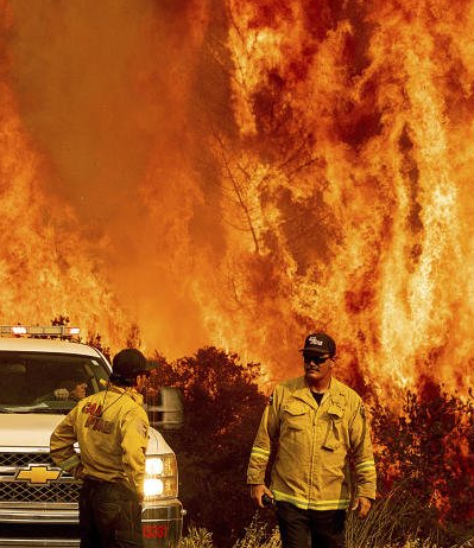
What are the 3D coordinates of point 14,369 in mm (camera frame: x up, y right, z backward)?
(-678, -1584, -14075)

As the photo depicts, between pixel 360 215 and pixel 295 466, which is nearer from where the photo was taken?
pixel 295 466

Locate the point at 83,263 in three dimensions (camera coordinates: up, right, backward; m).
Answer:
(0.28, -4.04, -51.65)

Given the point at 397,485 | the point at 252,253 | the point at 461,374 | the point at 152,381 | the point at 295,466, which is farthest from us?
the point at 252,253

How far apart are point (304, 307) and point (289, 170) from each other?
3.62 m

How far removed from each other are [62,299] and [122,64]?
12.1 metres

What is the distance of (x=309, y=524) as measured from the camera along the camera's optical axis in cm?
1123

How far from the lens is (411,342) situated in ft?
146

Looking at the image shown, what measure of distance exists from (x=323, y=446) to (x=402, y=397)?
30.5m

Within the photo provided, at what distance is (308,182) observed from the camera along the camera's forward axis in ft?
161

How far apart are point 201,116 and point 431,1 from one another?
32.4ft

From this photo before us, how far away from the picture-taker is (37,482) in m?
12.5

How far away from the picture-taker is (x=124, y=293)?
54.3 m

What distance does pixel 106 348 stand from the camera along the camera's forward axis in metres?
44.6

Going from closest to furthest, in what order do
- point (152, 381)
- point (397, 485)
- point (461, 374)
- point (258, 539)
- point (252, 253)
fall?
point (258, 539)
point (397, 485)
point (152, 381)
point (461, 374)
point (252, 253)

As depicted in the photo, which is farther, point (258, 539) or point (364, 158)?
point (364, 158)

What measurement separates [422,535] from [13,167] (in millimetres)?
27348

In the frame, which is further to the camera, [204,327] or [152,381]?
[204,327]

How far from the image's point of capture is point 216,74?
174 ft

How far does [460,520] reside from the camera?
32511 millimetres

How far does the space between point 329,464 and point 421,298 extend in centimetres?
3435

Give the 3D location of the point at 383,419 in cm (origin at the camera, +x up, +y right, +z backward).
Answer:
(-263, 265, -3540)

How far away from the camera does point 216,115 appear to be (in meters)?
52.9
